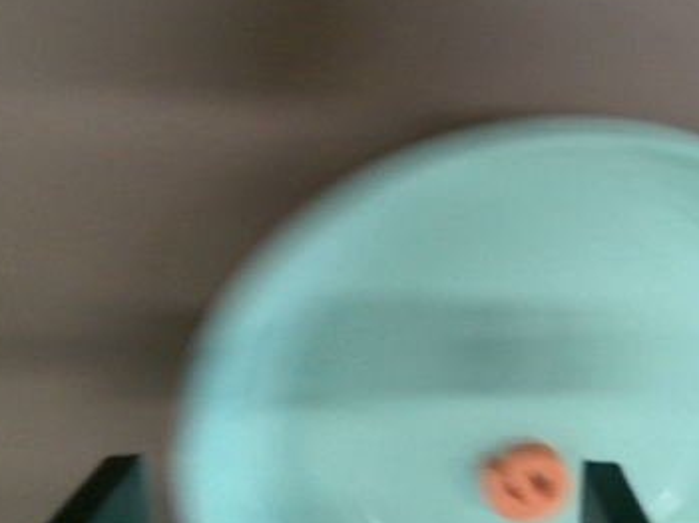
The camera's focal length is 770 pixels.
the green plate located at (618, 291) separation from fingertips	9.3 centimetres.
